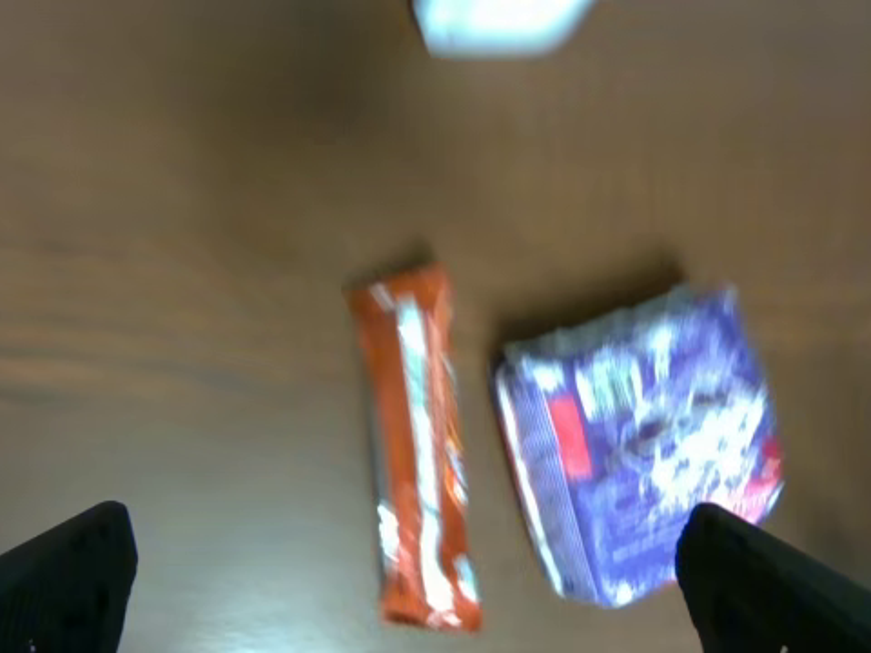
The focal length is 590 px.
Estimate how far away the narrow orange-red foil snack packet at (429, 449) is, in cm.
29.2
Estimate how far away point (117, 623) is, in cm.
9.1
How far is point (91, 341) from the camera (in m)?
0.273
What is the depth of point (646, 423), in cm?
27.3
